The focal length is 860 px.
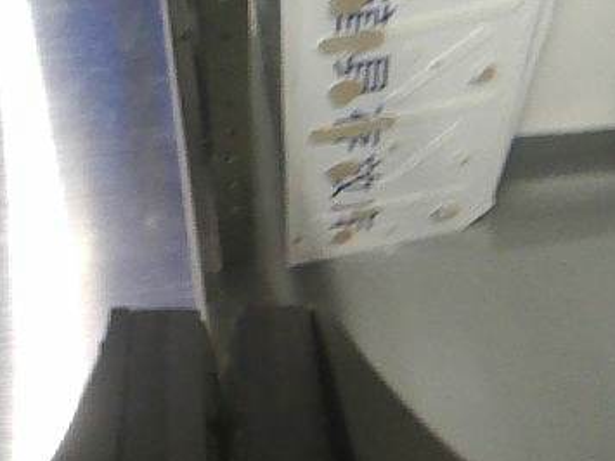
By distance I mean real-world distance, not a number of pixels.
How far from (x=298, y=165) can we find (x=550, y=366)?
0.399 meters

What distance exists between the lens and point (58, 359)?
275mm

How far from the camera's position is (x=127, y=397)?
0.093m

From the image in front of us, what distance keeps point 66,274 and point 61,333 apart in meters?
0.022

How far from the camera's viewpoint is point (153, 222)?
0.304m

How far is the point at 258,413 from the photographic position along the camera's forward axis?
0.092 metres

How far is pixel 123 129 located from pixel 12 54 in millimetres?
66

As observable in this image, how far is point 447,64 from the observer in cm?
97.5

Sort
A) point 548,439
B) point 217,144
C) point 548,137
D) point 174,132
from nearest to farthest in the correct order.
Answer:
point 174,132
point 217,144
point 548,439
point 548,137

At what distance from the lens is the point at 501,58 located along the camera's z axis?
993mm

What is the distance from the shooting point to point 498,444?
3.537 feet

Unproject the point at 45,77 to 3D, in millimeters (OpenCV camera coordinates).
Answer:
(-107, -62, 340)

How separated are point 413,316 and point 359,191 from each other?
0.608 feet

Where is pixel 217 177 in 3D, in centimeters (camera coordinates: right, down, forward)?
(-10.4, -6.1, 99.3)

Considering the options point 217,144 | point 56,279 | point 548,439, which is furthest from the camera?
point 548,439

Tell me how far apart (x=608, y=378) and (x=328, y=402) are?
3.607 ft

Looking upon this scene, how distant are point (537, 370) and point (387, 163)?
313 millimetres

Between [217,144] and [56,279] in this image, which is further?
[217,144]

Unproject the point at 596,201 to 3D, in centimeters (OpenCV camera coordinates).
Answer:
(40.1, -4.4, 126.4)

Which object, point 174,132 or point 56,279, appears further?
point 174,132

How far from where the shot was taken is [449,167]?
3.675ft

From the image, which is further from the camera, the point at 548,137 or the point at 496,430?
the point at 548,137

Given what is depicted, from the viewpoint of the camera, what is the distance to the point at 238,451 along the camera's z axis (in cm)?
8.8
